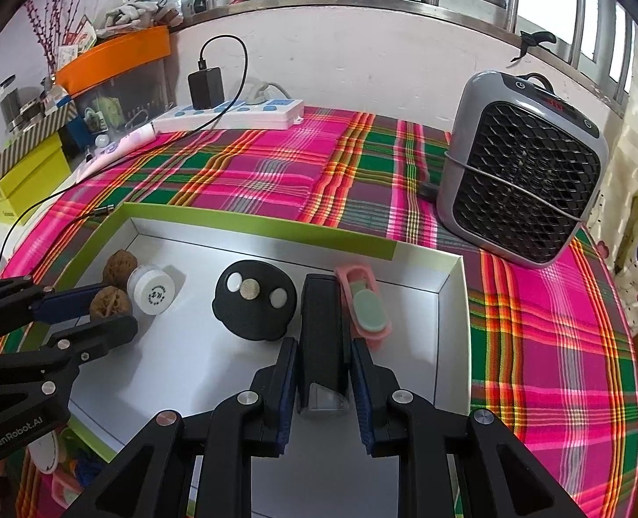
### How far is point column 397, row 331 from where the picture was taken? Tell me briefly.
It's 14.0 centimetres away.

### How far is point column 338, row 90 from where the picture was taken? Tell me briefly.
It's 42.1 centimetres away.

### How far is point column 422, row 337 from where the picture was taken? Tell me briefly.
It's 13.7 centimetres away.

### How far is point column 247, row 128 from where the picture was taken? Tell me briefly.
It's 33.5 centimetres away.

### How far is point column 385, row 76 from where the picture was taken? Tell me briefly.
It's 37.9 centimetres away.

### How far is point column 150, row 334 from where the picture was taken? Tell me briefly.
It's 13.5 centimetres away.

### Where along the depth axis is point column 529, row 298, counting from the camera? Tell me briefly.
15.4 centimetres or so.

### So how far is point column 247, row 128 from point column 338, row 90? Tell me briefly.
It's about 20.1 centimetres.

